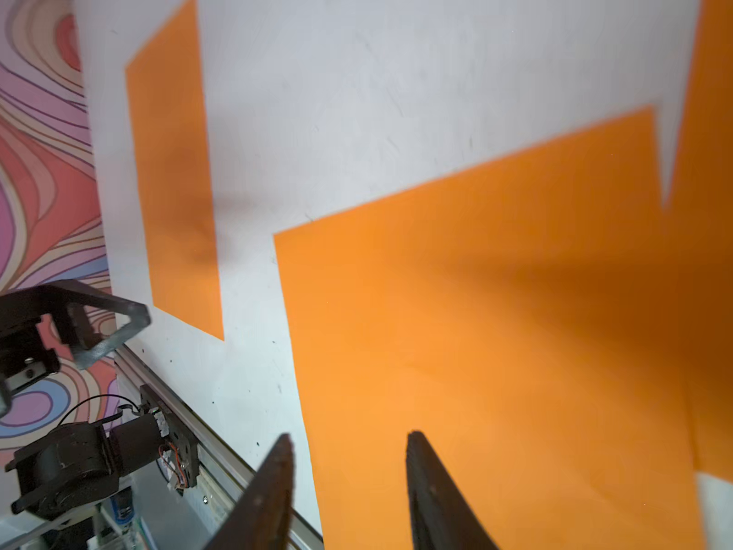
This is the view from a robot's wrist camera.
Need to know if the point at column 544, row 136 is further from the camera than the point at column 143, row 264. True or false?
false
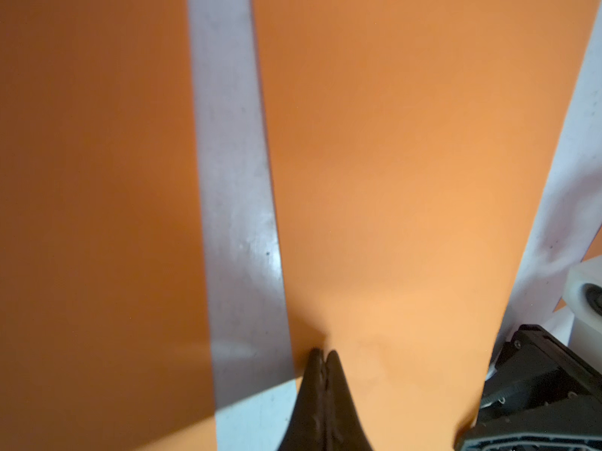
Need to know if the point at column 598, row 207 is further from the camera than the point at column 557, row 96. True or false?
true
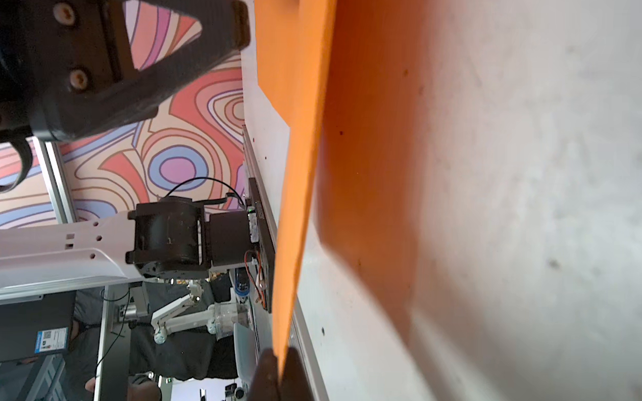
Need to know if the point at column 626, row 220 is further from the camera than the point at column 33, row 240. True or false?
false
